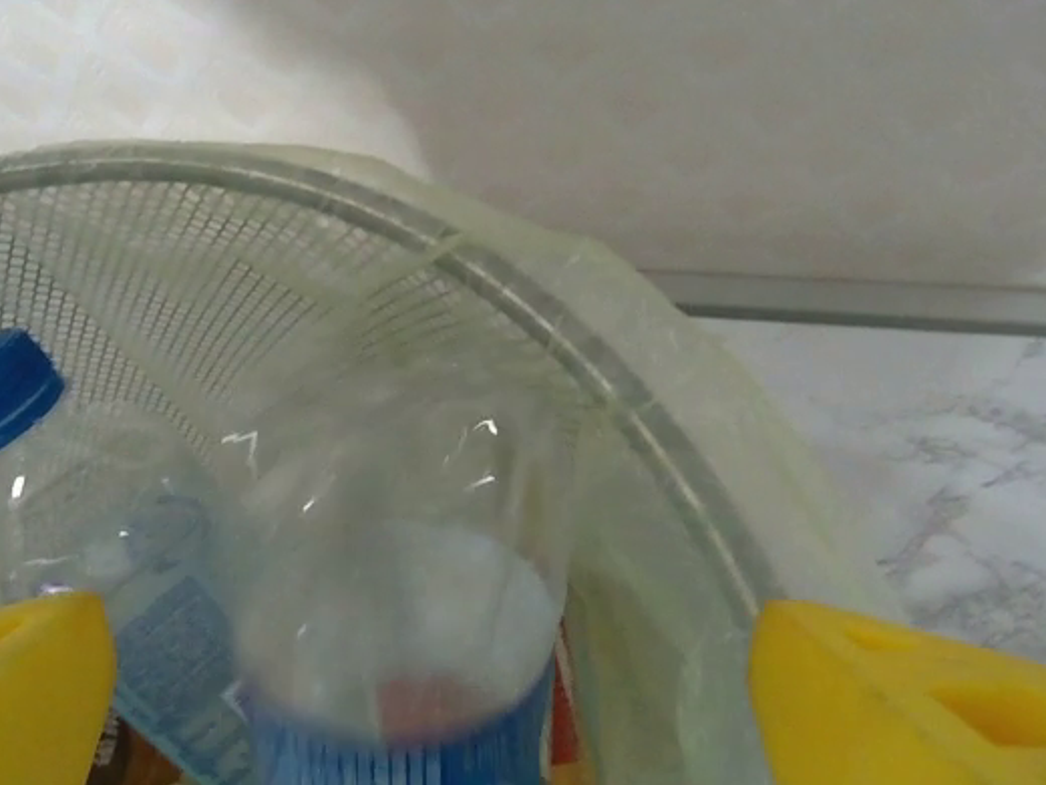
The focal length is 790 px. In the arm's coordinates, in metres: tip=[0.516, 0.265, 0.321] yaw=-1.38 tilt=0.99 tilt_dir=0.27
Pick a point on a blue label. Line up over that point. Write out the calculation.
Blue label: at (316, 779)
Where the gripper would land: (469, 693)
Error right in the picture ~ -0.027 m
Error up in the picture ~ -0.013 m
Picture right, in the arm's axes = (cos(yaw), sin(yaw)) = (cos(-1.38), sin(-1.38)) = (0.190, -0.982)
Picture up, in the arm's axes = (-sin(yaw), cos(yaw)) = (0.982, 0.190)
Move = error right * picture right + error up * picture up = -0.027 * (0.190, -0.982) + (-0.013) * (0.982, 0.190) = (-0.018, 0.024) m
New position = tip + move = (0.516, 0.265) + (-0.018, 0.024) = (0.498, 0.289) m
Length of the move = sqrt((-0.018)**2 + 0.024**2) = 0.030 m
Lined up to begin with (within 0.02 m)? 0.030 >= 0.02, so no
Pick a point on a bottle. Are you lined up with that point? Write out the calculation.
Bottle: at (97, 502)
Where the gripper would land: (469, 693)
Error right in the picture ~ -0.095 m
Error up in the picture ~ 0.049 m
Picture right, in the arm's axes = (cos(yaw), sin(yaw)) = (cos(-1.38), sin(-1.38)) = (0.190, -0.982)
Picture up, in the arm's axes = (-sin(yaw), cos(yaw)) = (0.982, 0.190)
Move = error right * picture right + error up * picture up = -0.095 * (0.190, -0.982) + 0.049 * (0.982, 0.190) = (0.030, 0.103) m
New position = tip + move = (0.516, 0.265) + (0.030, 0.103) = (0.546, 0.368) m
Length of the move = sqrt(0.030**2 + 0.103**2) = 0.107 m
Lined up (within 0.02 m)? 0.107 >= 0.02, so no
